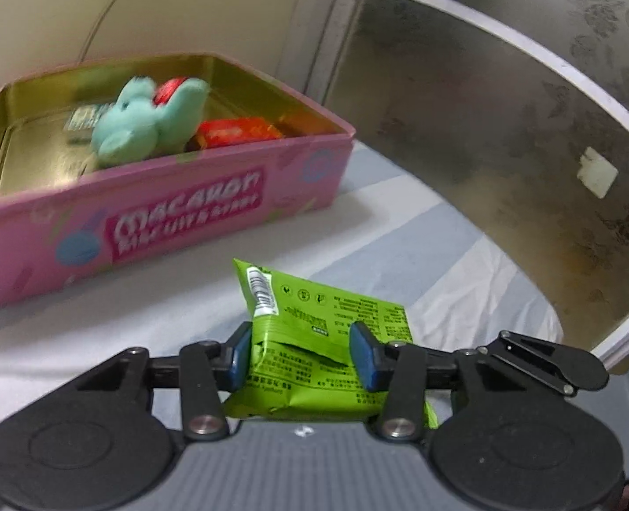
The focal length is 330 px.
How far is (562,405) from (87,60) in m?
0.487

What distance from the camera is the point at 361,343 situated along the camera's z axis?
0.394 feet

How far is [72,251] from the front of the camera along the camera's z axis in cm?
14.4

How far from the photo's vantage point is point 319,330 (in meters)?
0.137

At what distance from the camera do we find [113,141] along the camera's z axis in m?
0.218

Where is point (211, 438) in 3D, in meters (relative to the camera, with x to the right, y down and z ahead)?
(-0.021, 0.038, 0.059)

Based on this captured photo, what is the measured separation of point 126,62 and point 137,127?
0.175 metres

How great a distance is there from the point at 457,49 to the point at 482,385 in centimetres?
49.6

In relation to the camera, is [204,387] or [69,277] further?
[69,277]

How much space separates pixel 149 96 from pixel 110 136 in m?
0.049

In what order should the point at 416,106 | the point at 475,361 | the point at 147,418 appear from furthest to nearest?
the point at 416,106 > the point at 475,361 > the point at 147,418

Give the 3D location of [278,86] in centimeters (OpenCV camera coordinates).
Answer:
(-3.6, -17.6, 30.7)

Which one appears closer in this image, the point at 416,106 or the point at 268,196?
the point at 268,196

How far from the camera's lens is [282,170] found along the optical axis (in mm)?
219

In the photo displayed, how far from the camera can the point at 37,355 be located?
0.397ft

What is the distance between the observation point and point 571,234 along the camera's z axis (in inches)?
15.85

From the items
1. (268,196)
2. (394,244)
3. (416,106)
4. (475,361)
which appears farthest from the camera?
(416,106)

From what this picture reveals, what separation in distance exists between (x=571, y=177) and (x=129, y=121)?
1.830ft

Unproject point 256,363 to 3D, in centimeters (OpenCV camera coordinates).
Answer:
(-2.2, 4.1, 11.8)

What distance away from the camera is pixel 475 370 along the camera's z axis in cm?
8.5

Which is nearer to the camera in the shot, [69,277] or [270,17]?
[69,277]

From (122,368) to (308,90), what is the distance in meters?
0.560

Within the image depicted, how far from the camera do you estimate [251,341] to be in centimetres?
12.4
